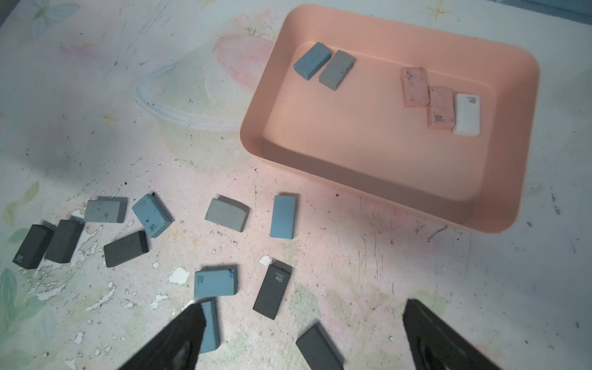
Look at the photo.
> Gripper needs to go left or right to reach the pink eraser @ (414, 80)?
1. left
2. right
2. right
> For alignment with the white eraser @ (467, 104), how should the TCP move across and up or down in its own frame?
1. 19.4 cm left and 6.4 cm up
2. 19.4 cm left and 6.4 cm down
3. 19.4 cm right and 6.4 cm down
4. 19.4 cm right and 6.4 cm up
4. 19.4 cm right and 6.4 cm up
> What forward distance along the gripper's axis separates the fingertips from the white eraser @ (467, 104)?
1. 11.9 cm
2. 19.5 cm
2. 19.5 cm
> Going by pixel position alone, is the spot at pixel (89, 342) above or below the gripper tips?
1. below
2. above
1. below
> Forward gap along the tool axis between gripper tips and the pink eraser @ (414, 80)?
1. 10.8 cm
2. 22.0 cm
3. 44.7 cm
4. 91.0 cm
2. 22.0 cm
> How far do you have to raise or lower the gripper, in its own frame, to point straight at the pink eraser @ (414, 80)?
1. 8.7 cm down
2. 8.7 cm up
2. 8.7 cm up
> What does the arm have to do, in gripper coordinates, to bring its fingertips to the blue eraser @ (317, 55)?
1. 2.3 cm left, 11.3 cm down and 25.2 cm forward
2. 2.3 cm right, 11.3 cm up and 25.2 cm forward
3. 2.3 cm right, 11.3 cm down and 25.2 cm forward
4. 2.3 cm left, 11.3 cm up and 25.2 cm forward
2. 2.3 cm right, 11.3 cm up and 25.2 cm forward
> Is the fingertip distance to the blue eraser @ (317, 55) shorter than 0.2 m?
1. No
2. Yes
1. No
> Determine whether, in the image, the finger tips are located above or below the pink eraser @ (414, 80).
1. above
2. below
2. below
